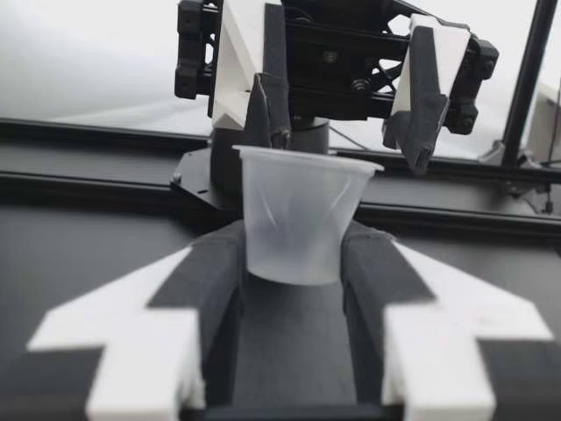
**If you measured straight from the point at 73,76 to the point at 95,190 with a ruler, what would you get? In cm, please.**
It's about 32.6 cm.

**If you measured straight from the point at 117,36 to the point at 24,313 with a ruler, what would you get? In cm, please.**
It's about 52.8 cm.

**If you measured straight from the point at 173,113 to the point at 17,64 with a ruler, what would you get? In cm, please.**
It's about 22.7 cm.

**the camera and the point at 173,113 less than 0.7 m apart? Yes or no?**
no

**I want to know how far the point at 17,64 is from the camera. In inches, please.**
I'd estimate 31.1 in.

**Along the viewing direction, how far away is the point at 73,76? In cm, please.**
It's 82.2 cm away.

